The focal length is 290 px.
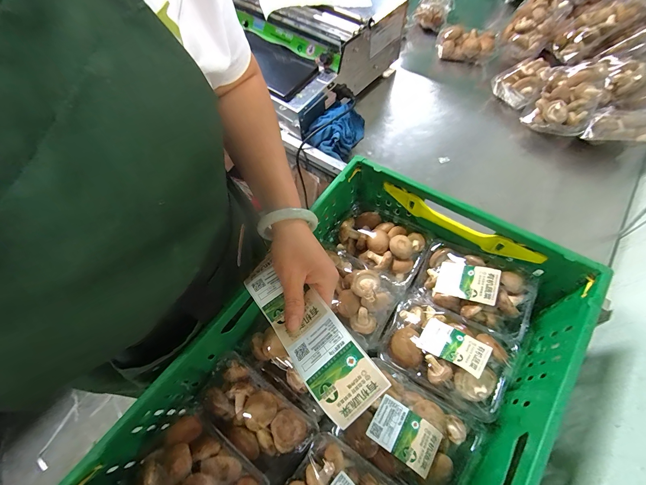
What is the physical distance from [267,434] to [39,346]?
322 millimetres

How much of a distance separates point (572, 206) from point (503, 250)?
35.9cm

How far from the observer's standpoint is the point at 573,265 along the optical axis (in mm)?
385

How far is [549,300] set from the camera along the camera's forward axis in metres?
0.463

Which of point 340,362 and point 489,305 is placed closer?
point 340,362

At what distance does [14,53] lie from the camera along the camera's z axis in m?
0.127

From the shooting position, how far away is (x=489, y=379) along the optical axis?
1.306ft

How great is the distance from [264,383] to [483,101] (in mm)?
888

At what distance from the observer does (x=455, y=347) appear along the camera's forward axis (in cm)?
40.6

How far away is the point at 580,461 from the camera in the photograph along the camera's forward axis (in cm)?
37.5

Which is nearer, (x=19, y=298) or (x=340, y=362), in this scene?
(x=19, y=298)

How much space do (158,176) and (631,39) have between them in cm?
102.5

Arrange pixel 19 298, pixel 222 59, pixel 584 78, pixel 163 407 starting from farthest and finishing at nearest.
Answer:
pixel 584 78 → pixel 163 407 → pixel 222 59 → pixel 19 298

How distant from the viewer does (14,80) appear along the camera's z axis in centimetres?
12.9

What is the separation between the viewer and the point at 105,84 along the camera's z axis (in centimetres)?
17.0

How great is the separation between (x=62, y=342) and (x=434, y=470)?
0.424m

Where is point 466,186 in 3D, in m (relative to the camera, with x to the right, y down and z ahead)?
(0.325, -0.127, 0.653)

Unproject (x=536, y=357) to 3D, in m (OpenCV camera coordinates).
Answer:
(0.316, 0.170, 0.426)

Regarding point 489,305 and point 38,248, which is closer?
point 38,248

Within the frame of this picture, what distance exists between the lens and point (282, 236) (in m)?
0.314

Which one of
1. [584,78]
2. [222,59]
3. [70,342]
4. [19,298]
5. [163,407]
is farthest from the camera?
[584,78]

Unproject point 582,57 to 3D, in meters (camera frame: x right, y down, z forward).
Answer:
(0.658, -0.469, 0.730)

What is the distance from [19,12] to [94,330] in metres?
0.178
